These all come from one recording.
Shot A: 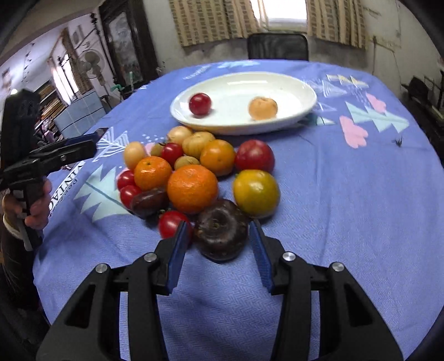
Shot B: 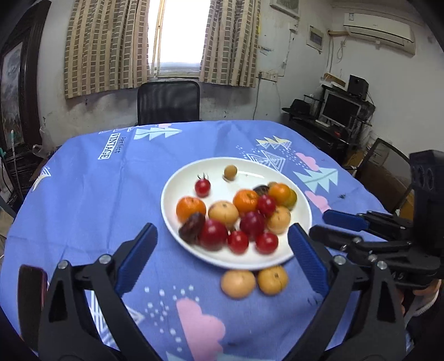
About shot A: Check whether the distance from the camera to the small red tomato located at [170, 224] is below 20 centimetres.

Yes

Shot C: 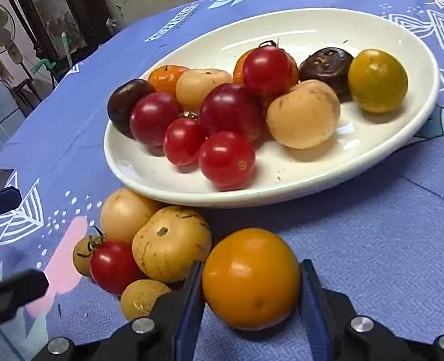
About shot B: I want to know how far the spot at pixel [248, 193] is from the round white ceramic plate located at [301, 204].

About 11.1 centimetres

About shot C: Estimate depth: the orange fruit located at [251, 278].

About 9.5 centimetres

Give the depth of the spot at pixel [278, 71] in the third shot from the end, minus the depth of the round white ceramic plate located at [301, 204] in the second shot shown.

12.7 centimetres

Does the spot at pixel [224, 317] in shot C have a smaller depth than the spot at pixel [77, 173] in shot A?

Yes

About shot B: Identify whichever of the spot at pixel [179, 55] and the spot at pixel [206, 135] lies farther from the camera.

The spot at pixel [179, 55]

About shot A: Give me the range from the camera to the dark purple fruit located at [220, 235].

About 12.2 centimetres

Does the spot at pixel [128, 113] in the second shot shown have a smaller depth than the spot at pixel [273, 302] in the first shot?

No

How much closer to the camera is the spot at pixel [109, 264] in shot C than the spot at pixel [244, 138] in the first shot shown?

7.5 centimetres

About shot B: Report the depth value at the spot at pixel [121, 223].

About 23.7 centimetres

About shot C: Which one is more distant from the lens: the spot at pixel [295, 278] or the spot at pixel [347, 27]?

The spot at pixel [347, 27]

